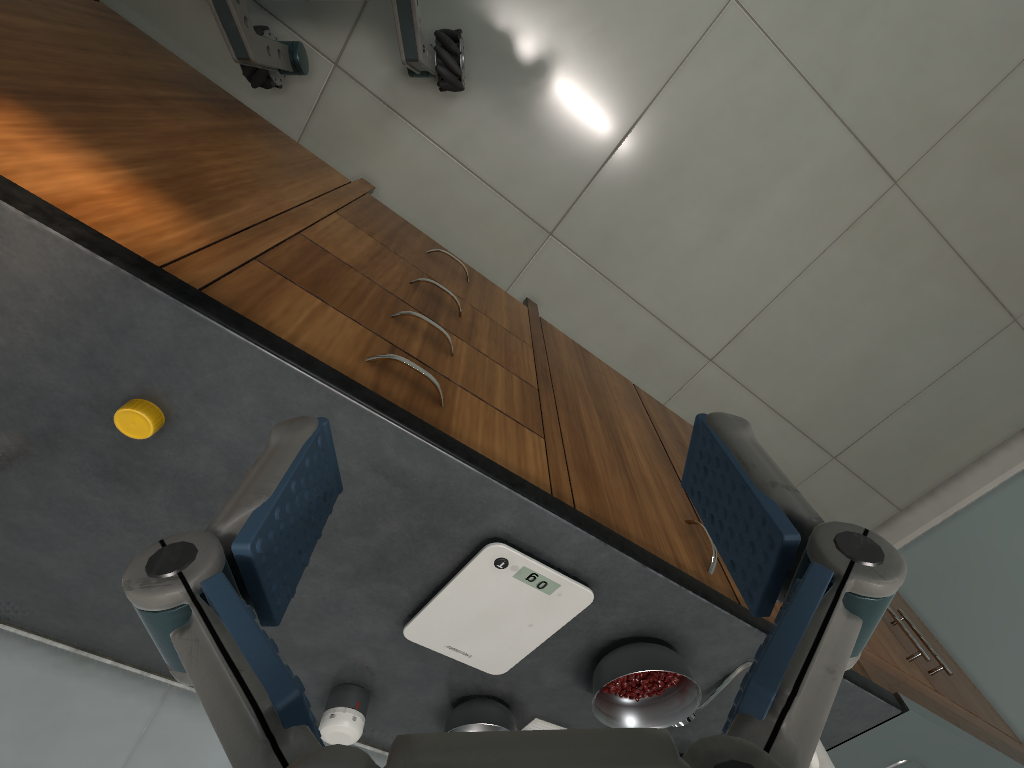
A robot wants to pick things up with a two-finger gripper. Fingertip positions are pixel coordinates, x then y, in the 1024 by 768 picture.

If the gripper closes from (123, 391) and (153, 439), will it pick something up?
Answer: Yes

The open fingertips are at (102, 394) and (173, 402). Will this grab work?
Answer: No

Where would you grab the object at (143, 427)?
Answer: [[116, 395], [169, 436]]

